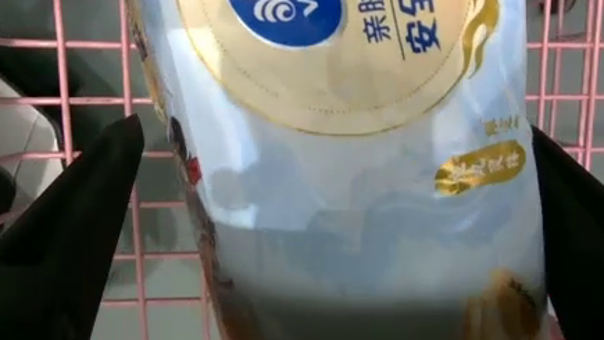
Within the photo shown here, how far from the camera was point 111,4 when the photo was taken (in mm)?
769

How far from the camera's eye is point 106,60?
787 millimetres

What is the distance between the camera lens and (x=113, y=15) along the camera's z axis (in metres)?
0.77

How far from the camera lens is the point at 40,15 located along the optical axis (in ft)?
2.52

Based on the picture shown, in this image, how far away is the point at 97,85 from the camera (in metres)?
0.80

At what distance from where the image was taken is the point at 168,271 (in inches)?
34.34

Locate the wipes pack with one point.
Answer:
(351,175)

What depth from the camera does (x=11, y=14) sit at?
0.73 m
